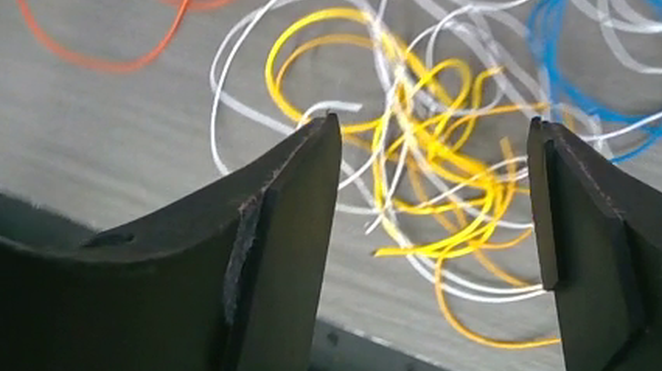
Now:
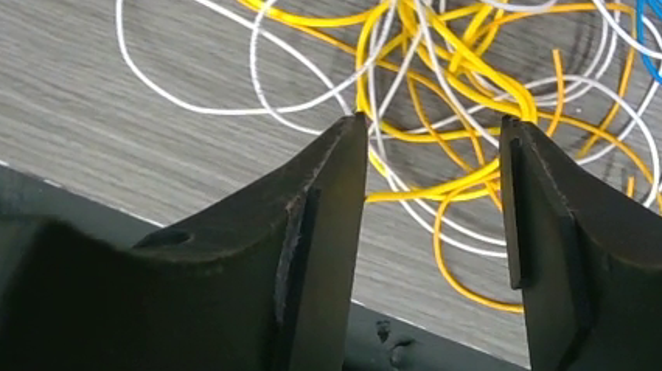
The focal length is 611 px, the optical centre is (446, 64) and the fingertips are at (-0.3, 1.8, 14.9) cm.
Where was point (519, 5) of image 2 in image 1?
[477, 109]
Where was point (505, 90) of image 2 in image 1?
[476, 172]
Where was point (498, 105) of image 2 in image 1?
[474, 183]
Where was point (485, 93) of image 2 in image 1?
[463, 175]
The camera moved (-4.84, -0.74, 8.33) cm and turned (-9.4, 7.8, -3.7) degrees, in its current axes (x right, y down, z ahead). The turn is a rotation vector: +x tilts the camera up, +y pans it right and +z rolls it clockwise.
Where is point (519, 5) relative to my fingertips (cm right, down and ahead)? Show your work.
Same point in image 1: (477, 109)
Lens distortion: small
Corrected for the turn = (477, 109) rotated by (9.4, -7.8, 3.7) degrees = (394, 8)
Parallax in x = 394 − 519 = -125 px
Pixels from centre = 394 − 446 = -52 px
Depth = (focal length × move right − pixels from centre × move ahead) / parallax = (611 × (-4.84) − (-52) × 8.33) / (-125) = (-2957.24 − (-433.16)) / (-125) = -2524.08 / (-125) = 20.2 cm
Right of the camera = (x − centre x) × depth / focal length = (519 − 446) × 20.2 / 611 = 2.4 cm
Down from the camera = (y − centre y) × depth / focal length = (5 − 64) × 20.2 / 611 = -2.0 cm
From the fingertips = (right, down, depth) − fingertips = (2.4, -2.0, 20.2) − (-0.3, 1.8, 14.9) = (2.7, -3.8, 5.3) cm
Would closing now pinch that exact spot? no
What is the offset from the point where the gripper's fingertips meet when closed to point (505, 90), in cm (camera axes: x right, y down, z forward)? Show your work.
Same point in image 1: (476, 172)
Lens distortion: small
Corrected for the turn = (476, 172) rotated by (9.4, -7.8, 3.7) degrees = (389, 70)
Parallax in x = 389 − 505 = -116 px
Pixels from centre = 389 − 446 = -57 px
Depth = (focal length × move right − pixels from centre × move ahead) / parallax = (611 × (-4.84) − (-57) × 8.33) / (-116) = (-2957.24 − (-474.81)) / (-116) = -2482.43 / (-116) = 21.4 cm
Right of the camera = (x − centre x) × depth / focal length = (505 − 446) × 21.4 / 611 = 2.1 cm
Down from the camera = (y − centre y) × depth / focal length = (90 − 64) × 21.4 / 611 = 0.9 cm
From the fingertips = (right, down, depth) − fingertips = (2.1, 0.9, 21.4) − (-0.3, 1.8, 14.9) = (2.4, -0.9, 6.5) cm
Would closing now pinch that exact spot? no
